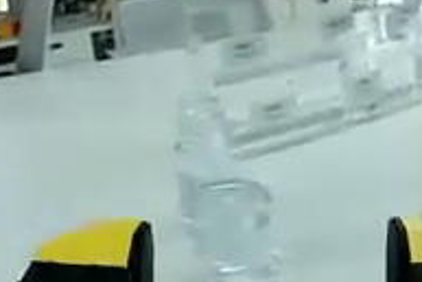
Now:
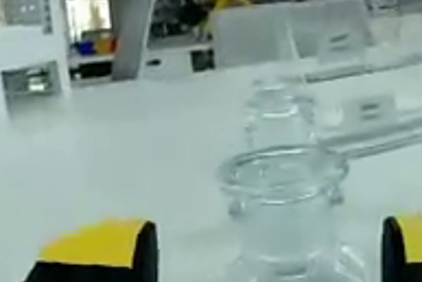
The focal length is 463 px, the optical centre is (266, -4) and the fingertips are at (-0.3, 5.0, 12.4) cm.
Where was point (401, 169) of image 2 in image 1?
[302, 163]
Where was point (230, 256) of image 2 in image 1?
[189, 254]
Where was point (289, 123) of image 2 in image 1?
[215, 142]
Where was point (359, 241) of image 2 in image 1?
[282, 241]
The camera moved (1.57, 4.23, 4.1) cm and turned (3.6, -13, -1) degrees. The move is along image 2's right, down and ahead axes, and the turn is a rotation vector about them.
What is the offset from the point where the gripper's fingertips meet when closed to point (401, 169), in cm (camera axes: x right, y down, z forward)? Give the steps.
Same point in image 1: (302, 163)
Lens distortion: too large to triangulate
Estimated depth ≈ 33.3 cm
Right of the camera ≈ 10.5 cm
Down from the camera ≈ 13.5 cm
From the fingertips = (right, down, depth) - fingertips = (10.5, 13.5, 33.3) - (-0.3, 5.0, 12.4) = (10.8, 8.5, 20.9) cm
Is that point where the fingertips would close? no
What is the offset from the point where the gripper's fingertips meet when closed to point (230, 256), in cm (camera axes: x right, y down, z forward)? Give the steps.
Same point in image 1: (189, 254)
Lens distortion: too large to triangulate
Estimated depth ≈ 23.2 cm
Right of the camera ≈ -2.0 cm
Down from the camera ≈ 14.7 cm
From the fingertips = (right, down, depth) - fingertips = (-2.0, 14.7, 23.2) - (-0.3, 5.0, 12.4) = (-1.7, 9.7, 10.8) cm
Is that point where the fingertips would close? no
